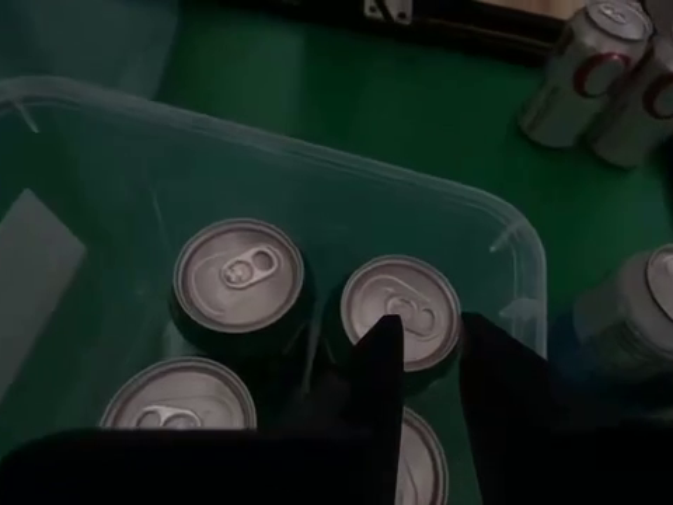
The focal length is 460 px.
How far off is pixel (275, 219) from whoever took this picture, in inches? That's 9.9 in.
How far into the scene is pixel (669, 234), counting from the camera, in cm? Close to 39.6 cm.
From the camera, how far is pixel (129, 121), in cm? Its depth is about 22.4 cm.
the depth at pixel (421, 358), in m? It's about 0.188 m away.
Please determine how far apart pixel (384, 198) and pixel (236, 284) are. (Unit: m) About 0.080 m apart.
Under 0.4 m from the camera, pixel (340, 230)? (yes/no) yes
